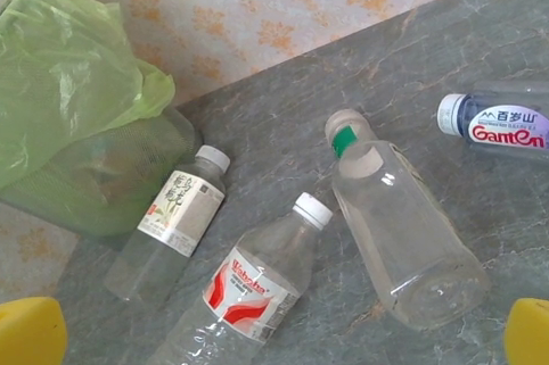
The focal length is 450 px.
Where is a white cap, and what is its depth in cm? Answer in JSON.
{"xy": [308, 206], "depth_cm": 36.9}
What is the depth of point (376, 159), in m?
0.334
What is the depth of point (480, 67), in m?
0.399
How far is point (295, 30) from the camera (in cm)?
58.6
